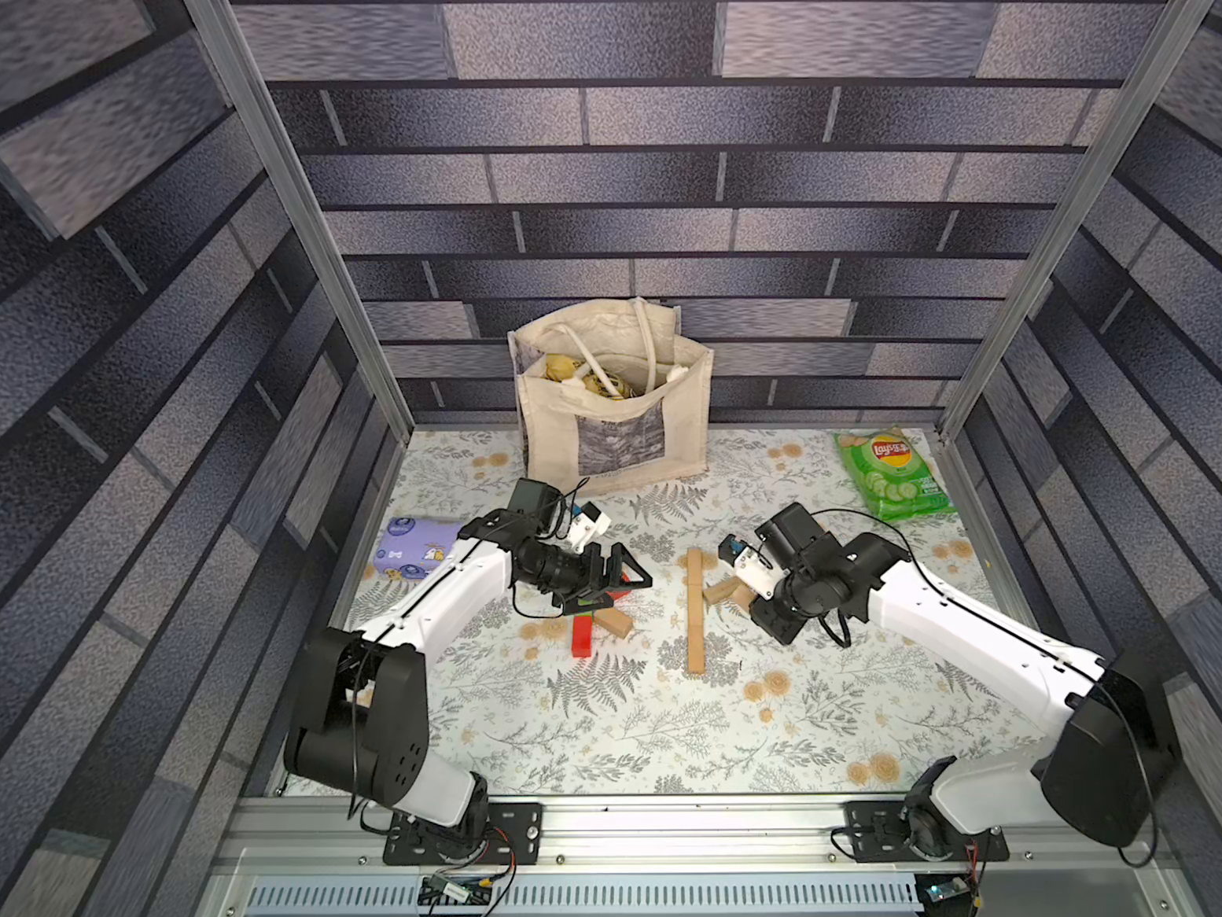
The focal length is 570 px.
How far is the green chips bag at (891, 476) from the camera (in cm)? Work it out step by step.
Real size ≈ 14.9 cm
Edges: (859, 495), (923, 456)
Apparent size = √((923 - 859)² + (495 - 456)²) = 75 px
Depth = focal length · real size / apparent size = 570 · 14.9 / 75 = 113.2 cm
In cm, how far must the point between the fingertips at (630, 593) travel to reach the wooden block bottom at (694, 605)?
18.1
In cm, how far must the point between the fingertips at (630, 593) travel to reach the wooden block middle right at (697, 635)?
17.2
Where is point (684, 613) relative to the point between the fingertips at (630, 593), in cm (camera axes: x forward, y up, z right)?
13.0, -5.9, 8.7
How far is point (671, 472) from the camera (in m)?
1.153
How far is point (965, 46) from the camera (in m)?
0.754
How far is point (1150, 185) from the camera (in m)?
0.773
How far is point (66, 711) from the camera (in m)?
0.542
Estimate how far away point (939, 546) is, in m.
1.048
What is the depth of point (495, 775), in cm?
80.7
